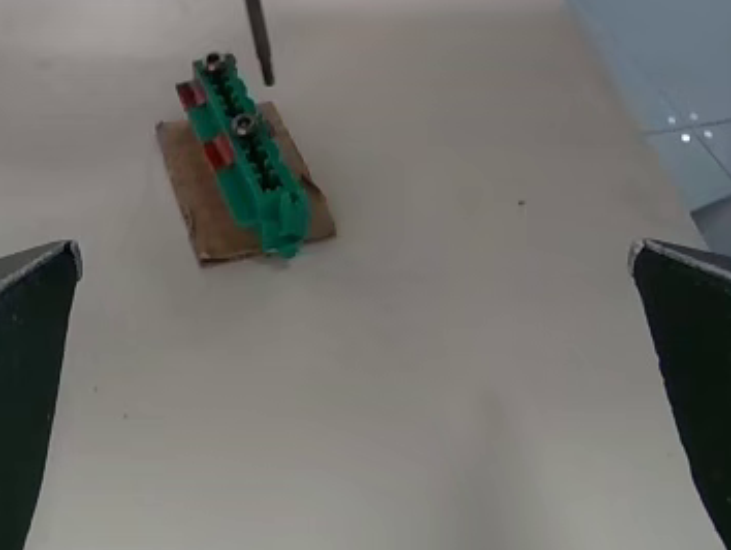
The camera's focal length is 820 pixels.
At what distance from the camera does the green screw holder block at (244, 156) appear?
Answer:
Depth: 15.5 cm.
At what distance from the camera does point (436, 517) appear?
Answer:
Depth: 13.2 cm.
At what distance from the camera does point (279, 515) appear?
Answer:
Depth: 12.9 cm.
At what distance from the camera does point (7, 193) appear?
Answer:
Depth: 16.3 cm.
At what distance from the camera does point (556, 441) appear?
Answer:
Depth: 14.1 cm.
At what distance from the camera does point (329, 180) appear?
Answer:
Depth: 17.4 cm.
